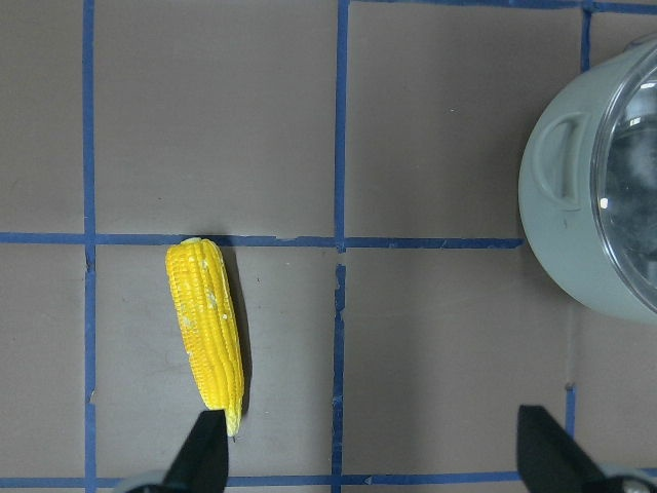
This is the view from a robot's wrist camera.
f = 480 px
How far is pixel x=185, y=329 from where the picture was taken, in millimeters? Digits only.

421

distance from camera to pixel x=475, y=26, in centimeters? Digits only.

46.6

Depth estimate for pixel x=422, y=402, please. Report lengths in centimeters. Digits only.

47.9

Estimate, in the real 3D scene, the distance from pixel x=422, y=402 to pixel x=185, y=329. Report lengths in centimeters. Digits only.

24.3

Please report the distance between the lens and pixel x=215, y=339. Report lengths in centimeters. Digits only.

42.1

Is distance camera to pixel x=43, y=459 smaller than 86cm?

Yes.

